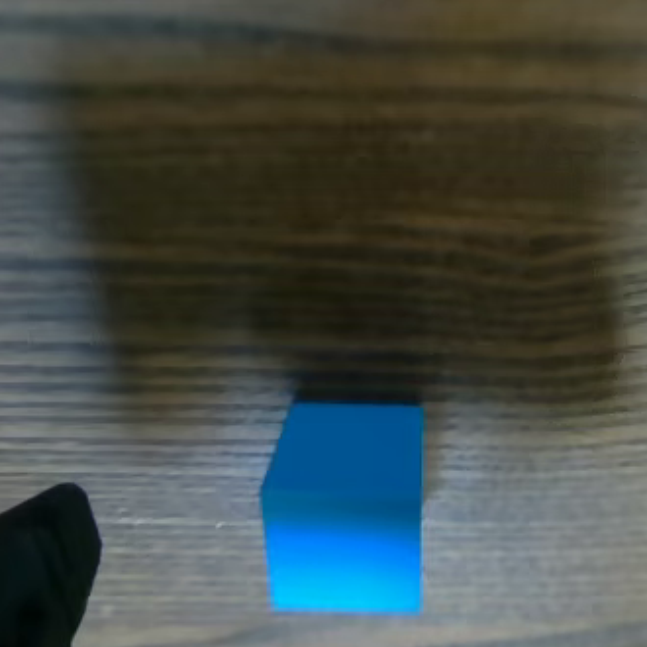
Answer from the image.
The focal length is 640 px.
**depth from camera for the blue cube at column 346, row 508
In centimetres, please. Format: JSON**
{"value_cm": 10.0}

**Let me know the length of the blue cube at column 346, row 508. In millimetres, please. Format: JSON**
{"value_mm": 36}

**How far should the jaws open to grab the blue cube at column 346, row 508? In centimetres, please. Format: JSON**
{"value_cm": 2.5}

